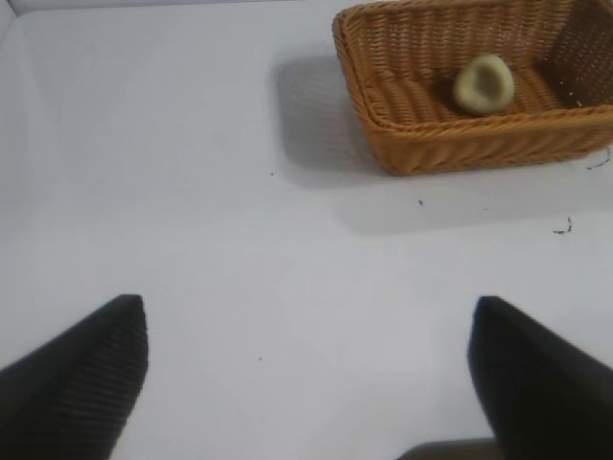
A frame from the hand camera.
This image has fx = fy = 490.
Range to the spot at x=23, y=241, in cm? 40.1 centimetres
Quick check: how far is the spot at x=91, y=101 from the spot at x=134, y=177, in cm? 12.2 centimetres
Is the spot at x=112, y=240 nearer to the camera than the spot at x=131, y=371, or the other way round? The spot at x=131, y=371
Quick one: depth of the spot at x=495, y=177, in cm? 43.7 centimetres
